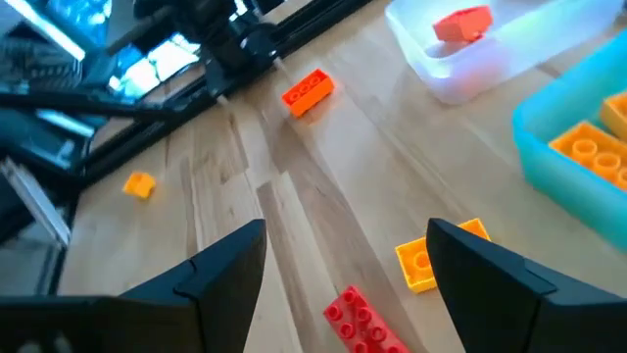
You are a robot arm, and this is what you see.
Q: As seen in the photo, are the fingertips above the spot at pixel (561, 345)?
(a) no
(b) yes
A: (b) yes
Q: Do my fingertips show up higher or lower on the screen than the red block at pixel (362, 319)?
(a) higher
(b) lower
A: (a) higher
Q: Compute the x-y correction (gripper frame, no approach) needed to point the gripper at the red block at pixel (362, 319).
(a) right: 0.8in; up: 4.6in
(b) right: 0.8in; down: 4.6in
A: (b) right: 0.8in; down: 4.6in
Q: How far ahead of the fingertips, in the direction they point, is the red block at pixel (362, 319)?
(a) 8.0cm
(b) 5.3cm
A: (a) 8.0cm
